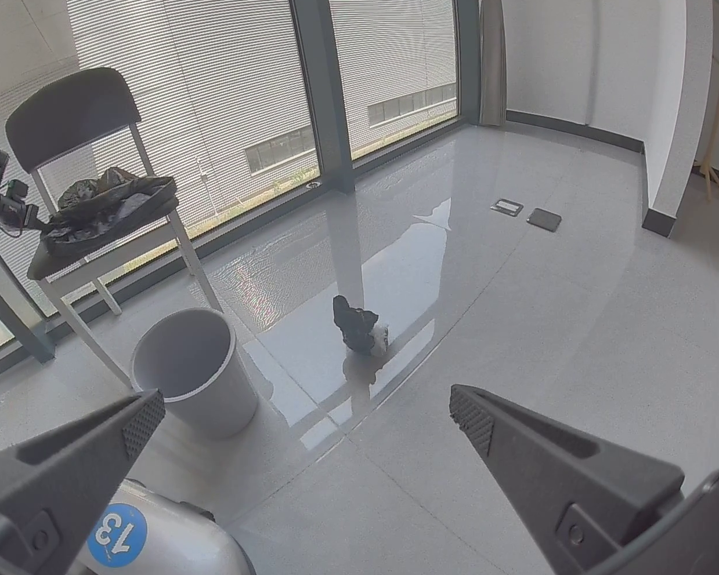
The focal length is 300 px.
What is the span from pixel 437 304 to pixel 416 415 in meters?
0.34

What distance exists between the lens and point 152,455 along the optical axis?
565 millimetres

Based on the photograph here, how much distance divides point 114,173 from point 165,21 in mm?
639

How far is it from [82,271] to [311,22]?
1.22 meters

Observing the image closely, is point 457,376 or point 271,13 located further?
point 271,13

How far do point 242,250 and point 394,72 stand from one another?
4.458 feet

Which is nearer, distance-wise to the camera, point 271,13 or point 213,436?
point 213,436

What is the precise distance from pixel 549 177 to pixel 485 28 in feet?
4.11

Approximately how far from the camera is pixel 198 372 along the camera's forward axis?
67.9 cm

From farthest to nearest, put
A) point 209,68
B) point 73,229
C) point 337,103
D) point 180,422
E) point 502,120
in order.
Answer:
point 502,120 → point 337,103 → point 209,68 → point 180,422 → point 73,229

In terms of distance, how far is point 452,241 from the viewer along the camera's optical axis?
1099 millimetres

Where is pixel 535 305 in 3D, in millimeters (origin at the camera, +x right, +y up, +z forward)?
(524, -64, 854)

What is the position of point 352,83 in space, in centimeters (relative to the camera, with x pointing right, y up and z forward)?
(-0.1, 103.2, 132.1)

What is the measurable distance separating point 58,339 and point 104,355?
50.7cm

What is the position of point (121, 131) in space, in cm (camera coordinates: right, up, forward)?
(-76.0, 49.2, 69.0)

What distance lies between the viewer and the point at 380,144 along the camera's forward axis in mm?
1682

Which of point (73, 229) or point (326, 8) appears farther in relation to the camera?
point (326, 8)

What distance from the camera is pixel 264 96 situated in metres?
1.06

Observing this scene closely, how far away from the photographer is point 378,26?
1.26 meters

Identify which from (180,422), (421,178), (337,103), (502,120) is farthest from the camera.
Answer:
(502,120)

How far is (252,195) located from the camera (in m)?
1.25

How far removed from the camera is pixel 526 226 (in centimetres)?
113.4

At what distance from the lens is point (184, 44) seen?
732mm
